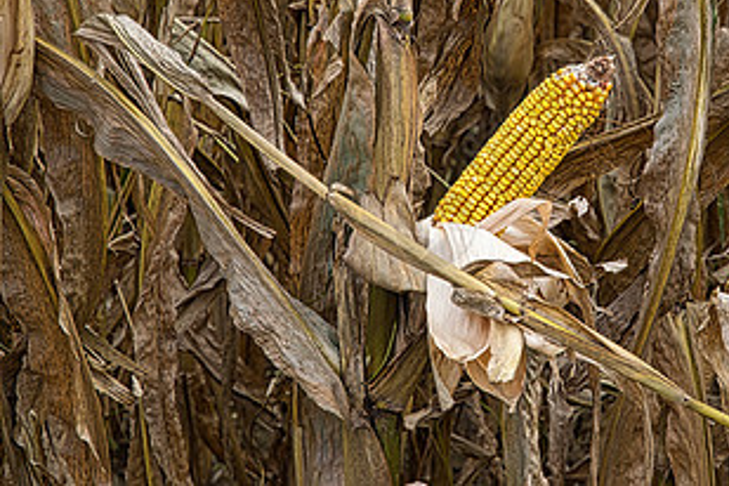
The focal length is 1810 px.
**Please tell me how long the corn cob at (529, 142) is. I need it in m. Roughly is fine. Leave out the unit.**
0.2

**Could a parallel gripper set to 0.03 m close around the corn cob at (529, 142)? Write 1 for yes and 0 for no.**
0

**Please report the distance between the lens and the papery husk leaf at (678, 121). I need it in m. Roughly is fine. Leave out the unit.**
1.5

